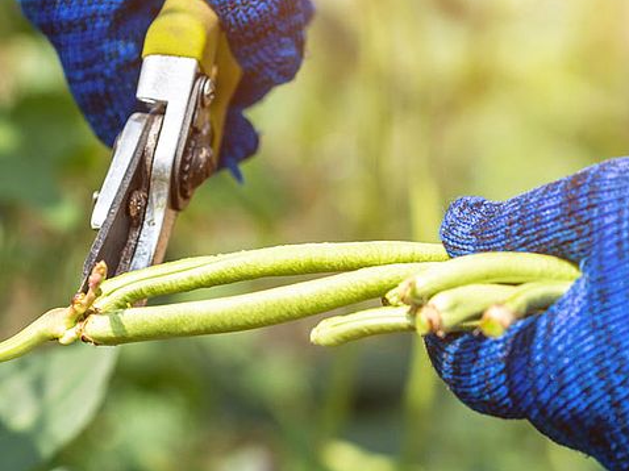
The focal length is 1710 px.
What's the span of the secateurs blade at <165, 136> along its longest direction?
8.6 centimetres
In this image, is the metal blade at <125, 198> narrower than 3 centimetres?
Yes
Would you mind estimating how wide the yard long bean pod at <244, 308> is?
0.9 centimetres
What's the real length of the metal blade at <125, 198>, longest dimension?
5.6 centimetres
